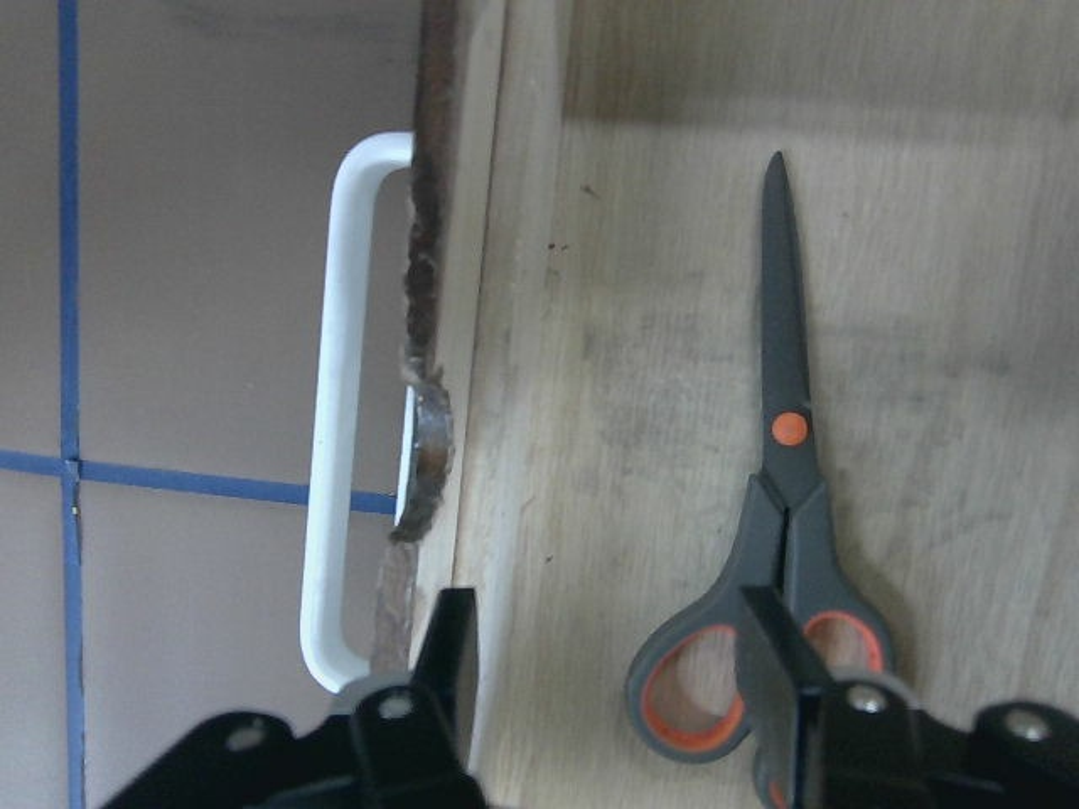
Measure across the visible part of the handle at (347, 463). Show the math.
True size ≈ 15.9 cm
Edge pixels: (328, 688), (375, 135)
Size in the image = √((375 − 328)² + (688 − 135)²) = 555 px
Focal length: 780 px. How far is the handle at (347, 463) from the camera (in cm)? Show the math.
Depth = focal length × true size / size in the image = 780 × 15.9 / 555 = 22.3 cm
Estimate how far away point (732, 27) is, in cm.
22.2
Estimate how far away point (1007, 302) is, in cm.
22.2
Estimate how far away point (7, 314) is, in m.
0.391
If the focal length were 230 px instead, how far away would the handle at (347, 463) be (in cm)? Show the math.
Depth = focal length × true size / size in the image = 230 × 15.9 / 555 = 6.6 cm
